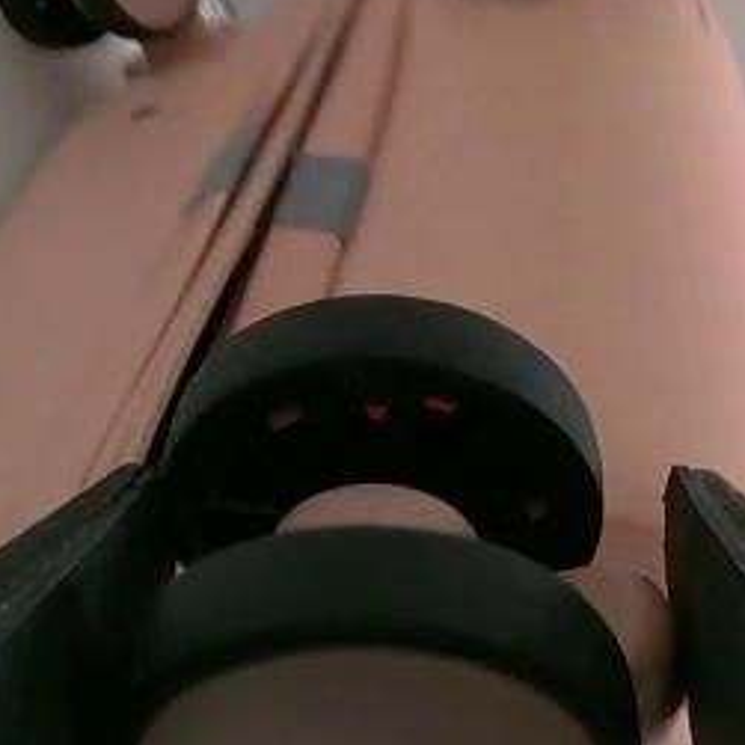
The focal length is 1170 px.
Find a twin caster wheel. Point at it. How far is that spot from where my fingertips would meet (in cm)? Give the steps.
Where the fingertips would meet: pixel (425, 490), depth ≈ 14.9 cm
Twin caster wheel: pixel (387, 716), depth ≈ 10.7 cm
Ahead = object depth - fingertip depth = 10.7 - 14.9 = -4.2 cm
Right of the fingertips ≈ -0.2 cm
Down from the fingertips ≈ 1.6 cm
Distance = √(ahead² + right² + down²) = √((-4.2)² + (-0.2)² + 1.6²) = 4.5 cm
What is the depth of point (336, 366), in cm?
13.0
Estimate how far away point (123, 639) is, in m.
0.119
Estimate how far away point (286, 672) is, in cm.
10.3
